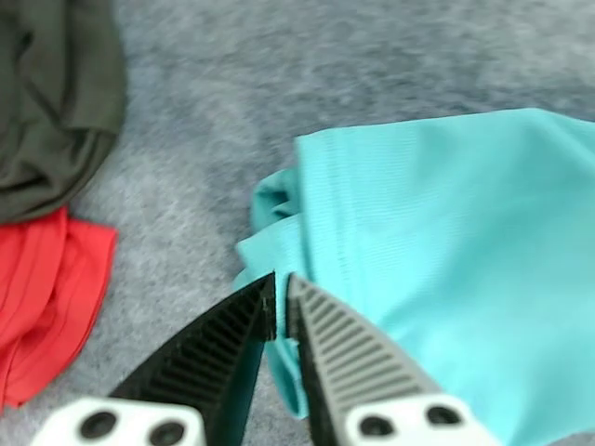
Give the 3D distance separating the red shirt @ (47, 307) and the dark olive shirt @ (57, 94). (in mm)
94

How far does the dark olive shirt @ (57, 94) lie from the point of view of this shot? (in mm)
164

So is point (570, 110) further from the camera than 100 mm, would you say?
yes

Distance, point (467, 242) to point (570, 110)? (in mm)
64

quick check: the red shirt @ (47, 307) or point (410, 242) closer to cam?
point (410, 242)

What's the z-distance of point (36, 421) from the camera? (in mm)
219

